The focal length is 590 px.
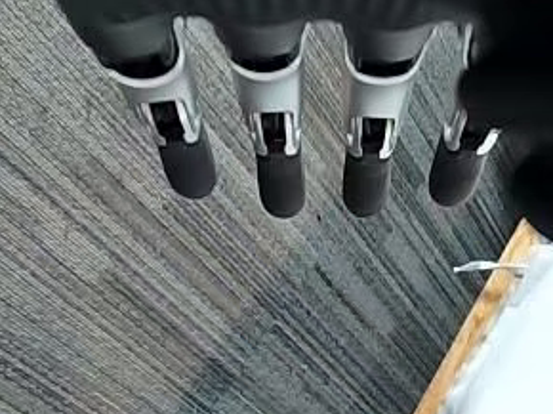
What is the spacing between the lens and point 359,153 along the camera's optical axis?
0.596ft

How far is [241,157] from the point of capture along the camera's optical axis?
0.658 m

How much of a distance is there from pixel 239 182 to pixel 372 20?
580 mm

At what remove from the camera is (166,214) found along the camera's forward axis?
611 millimetres

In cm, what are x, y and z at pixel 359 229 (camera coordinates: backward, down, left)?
(-73.0, 2.7, -10.1)

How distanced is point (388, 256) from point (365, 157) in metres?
0.587

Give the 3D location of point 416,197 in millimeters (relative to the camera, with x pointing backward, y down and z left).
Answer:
(-781, -13, -183)

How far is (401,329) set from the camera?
0.761 m

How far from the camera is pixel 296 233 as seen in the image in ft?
2.247

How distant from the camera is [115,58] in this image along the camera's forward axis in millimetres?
136

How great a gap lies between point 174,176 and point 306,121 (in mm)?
532

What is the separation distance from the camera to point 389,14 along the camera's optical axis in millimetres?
74

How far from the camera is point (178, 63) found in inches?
5.66

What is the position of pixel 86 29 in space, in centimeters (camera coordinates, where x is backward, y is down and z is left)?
(-10.5, -2.6, 2.8)

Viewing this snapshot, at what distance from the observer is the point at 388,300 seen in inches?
29.52
